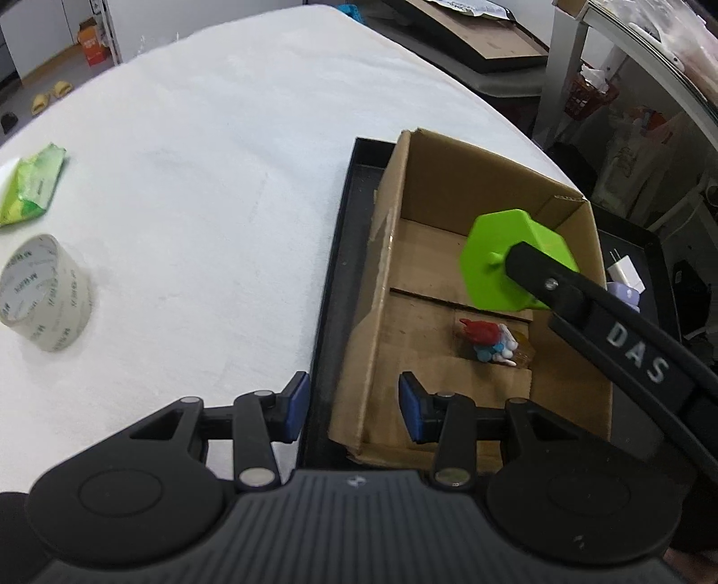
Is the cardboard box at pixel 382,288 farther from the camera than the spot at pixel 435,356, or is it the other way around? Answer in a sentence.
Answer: Of the cardboard box at pixel 382,288 and the spot at pixel 435,356, the camera is farther from the spot at pixel 435,356.
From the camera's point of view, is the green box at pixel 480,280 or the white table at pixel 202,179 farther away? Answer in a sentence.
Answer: Depth comparison of the white table at pixel 202,179 and the green box at pixel 480,280: the farther is the white table.
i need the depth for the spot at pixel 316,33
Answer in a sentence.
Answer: The distance between the lens and the spot at pixel 316,33 is 43 cm.
